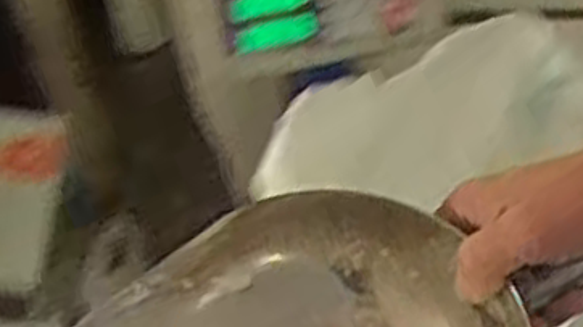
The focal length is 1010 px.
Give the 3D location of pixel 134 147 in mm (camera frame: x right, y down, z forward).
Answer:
(-264, -27, 1689)

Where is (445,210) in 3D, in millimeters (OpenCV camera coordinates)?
(77, 23, 515)

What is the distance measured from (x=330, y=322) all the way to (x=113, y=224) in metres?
0.681

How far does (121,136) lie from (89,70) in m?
0.177

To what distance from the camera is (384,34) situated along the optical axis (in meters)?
1.021

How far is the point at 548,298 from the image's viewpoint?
506 mm

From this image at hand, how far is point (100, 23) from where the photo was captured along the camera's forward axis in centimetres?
149.0

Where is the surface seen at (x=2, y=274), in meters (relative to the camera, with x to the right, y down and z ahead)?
(-0.357, 0.138, 1.236)

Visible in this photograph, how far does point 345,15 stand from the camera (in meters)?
1.002

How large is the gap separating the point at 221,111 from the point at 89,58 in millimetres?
602

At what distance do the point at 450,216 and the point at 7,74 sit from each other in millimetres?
1079

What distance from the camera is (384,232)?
1.672 feet

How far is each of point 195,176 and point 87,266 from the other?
0.584 m

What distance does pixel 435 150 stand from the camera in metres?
0.932

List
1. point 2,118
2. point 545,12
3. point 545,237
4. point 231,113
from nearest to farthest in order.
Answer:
point 545,237 → point 231,113 → point 545,12 → point 2,118

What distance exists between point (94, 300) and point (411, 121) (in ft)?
1.597

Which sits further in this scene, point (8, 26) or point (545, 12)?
point (8, 26)

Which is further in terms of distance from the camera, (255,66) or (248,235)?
(255,66)

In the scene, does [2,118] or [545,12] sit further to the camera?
[2,118]

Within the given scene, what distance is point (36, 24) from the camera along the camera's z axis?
1392 millimetres

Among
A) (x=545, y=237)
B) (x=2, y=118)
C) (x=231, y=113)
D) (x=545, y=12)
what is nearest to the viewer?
(x=545, y=237)

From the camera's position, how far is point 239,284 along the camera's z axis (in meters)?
0.507

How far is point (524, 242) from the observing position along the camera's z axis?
472 millimetres
